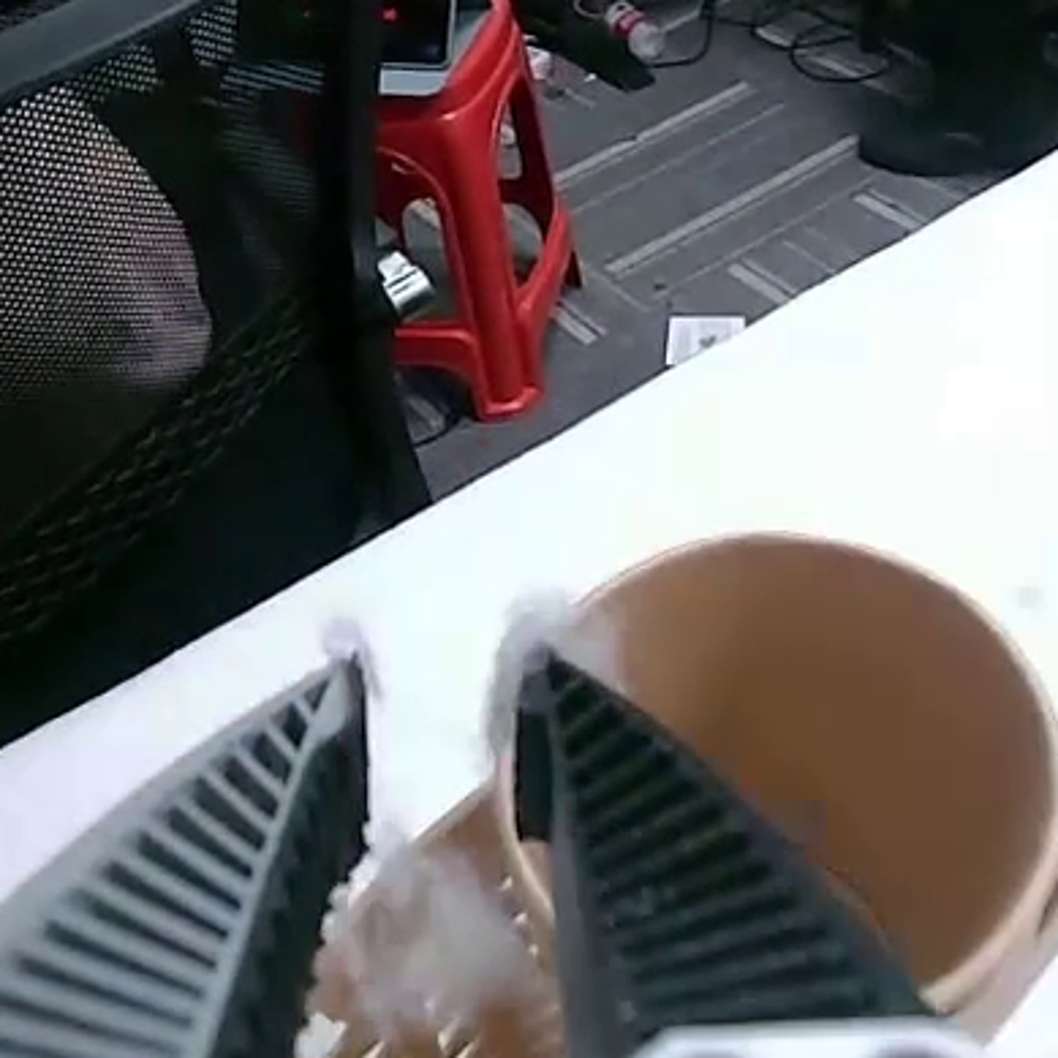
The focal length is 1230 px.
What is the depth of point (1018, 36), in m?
1.54
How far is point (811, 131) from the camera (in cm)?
165.9
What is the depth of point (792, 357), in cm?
47.8
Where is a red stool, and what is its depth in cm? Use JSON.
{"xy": [439, 145], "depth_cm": 118.6}
